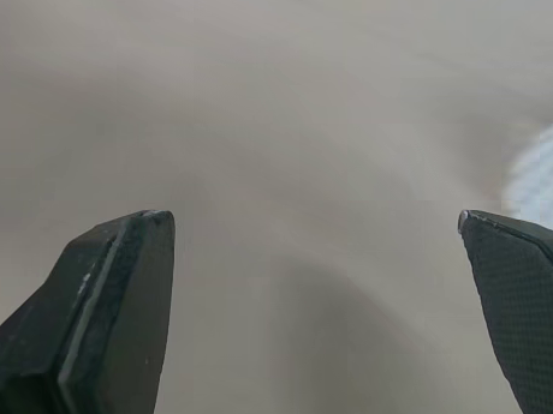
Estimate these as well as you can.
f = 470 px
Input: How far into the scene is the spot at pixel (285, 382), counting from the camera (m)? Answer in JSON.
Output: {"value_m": 0.103}
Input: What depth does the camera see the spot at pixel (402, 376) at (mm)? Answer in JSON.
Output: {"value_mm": 103}
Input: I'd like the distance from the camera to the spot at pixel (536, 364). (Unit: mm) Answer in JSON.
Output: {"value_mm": 73}
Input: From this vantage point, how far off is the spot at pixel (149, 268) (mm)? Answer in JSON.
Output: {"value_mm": 77}
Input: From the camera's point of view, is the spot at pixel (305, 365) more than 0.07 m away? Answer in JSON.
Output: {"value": true}
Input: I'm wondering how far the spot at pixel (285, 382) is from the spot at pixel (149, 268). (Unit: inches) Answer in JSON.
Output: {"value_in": 1.7}
